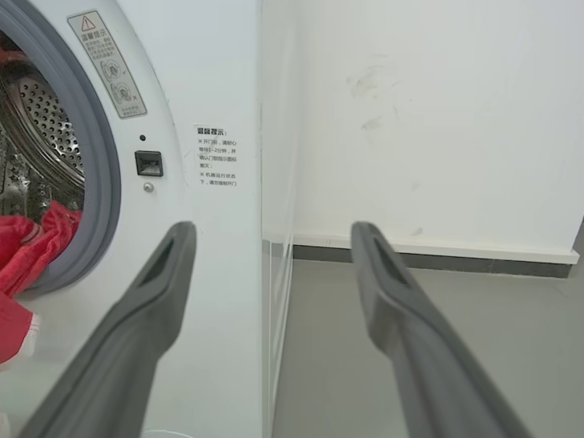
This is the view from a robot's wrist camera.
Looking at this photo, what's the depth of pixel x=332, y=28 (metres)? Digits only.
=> 0.806
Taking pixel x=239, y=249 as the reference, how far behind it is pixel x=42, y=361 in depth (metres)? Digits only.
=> 0.114
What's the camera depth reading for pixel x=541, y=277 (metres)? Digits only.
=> 1.027
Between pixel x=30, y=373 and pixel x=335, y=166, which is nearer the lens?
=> pixel x=30, y=373
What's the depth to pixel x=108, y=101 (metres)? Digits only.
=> 0.312
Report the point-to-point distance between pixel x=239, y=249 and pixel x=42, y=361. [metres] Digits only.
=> 0.313
